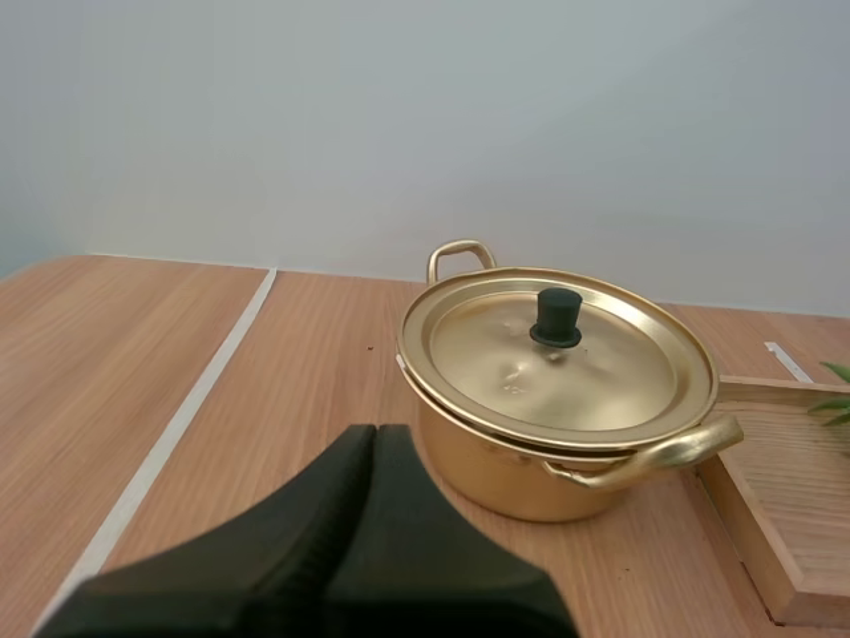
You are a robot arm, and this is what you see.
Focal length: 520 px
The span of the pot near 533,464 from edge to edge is 0.15 m.
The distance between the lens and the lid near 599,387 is 0.25 m.
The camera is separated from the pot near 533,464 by 0.23 m.
